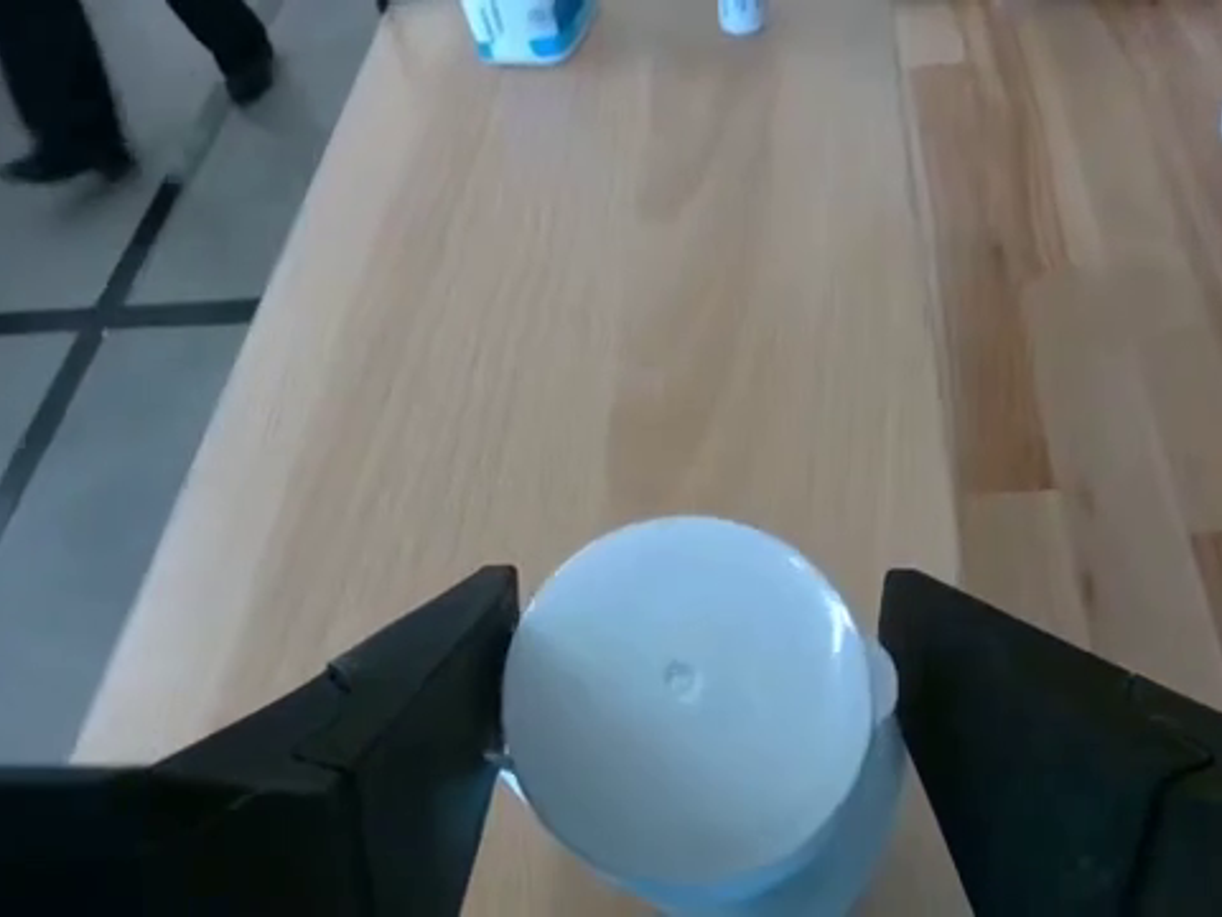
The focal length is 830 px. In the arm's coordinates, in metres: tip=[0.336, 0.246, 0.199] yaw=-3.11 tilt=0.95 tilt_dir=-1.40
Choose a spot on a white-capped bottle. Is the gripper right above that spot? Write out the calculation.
White-capped bottle: pixel (688, 701)
Going straight down, the gripper lands at: (718, 609)
Offset right in the image ≈ -0.003 m
Offset up in the image ≈ -0.018 m
Image right, in the arm's axes = (cos(yaw), sin(yaw)) = (cos(-3.11), sin(-3.11)) = (-1.000, -0.032)
Image up, in the arm's axes = (-sin(yaw), cos(yaw)) = (0.032, -1.000)
Move = offset right × image right + offset up × image up = -0.003 × (-1.000, -0.032) + (-0.018) × (0.032, -1.000) = (0.002, 0.018) m
New position = tip + move = (0.336, 0.246) + (0.002, 0.018) = (0.338, 0.264) m
Length of the move = √(0.002² + 0.018²) = 0.018 m
Lined up (within 0.02 m)? 0.018 < 0.02, so yes
